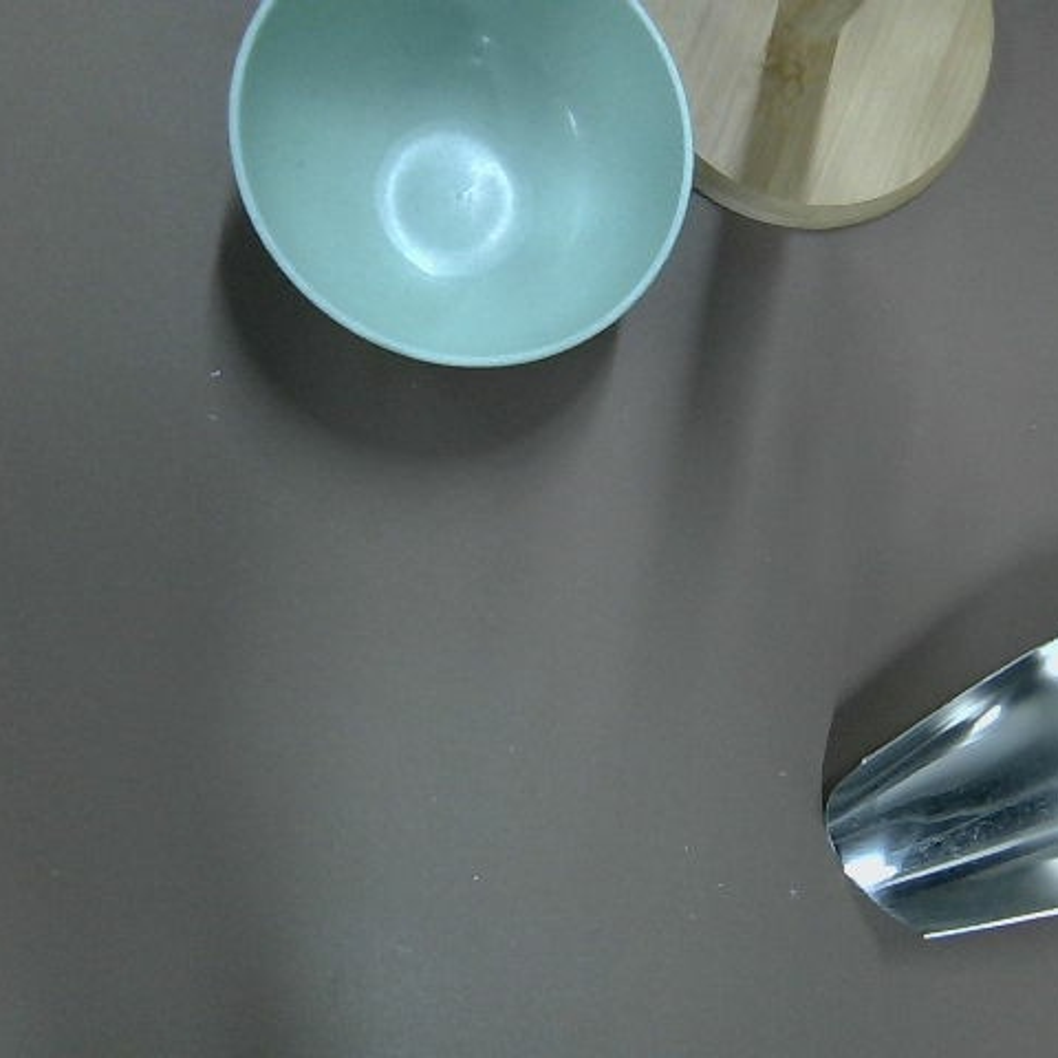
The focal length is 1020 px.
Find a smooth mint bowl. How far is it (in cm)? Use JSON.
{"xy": [461, 170], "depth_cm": 34.7}
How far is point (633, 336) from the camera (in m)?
0.363
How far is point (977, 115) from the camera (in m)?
0.391
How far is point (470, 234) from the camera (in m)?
0.347
